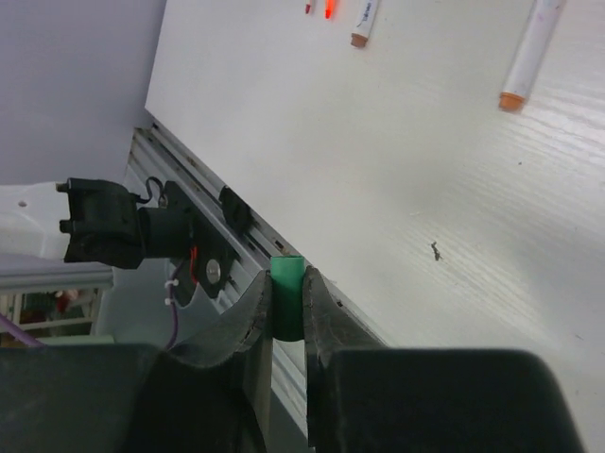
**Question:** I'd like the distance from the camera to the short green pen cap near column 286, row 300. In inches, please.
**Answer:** It's roughly 5.0 inches from the lens.

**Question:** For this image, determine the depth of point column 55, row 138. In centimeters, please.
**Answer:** About 59.4 centimeters.

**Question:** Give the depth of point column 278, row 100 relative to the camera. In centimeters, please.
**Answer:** Roughly 36.0 centimeters from the viewpoint.

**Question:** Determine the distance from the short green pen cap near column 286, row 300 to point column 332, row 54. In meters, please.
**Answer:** roughly 0.248 meters

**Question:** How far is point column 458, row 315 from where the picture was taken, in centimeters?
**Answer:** Estimated at 22.5 centimeters.

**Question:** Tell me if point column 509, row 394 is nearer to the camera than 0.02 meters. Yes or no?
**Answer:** no

